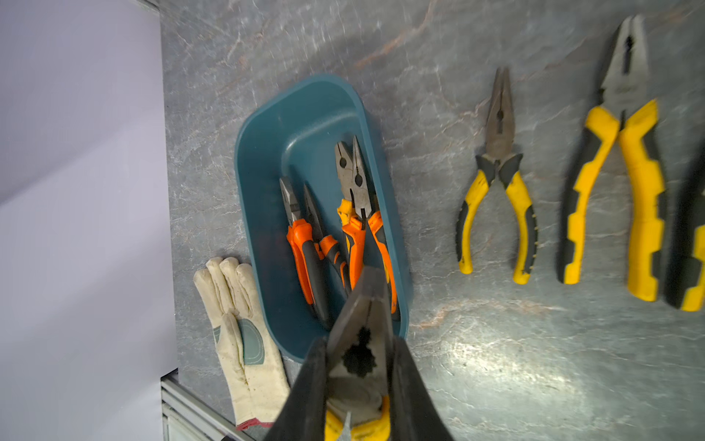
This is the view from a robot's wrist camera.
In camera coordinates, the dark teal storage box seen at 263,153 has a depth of 29 cm.
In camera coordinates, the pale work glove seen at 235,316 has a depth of 39 cm.
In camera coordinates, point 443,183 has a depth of 24 cm.
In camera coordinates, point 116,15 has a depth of 42 cm.
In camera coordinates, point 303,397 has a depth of 7 cm.
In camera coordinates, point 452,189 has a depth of 23 cm.
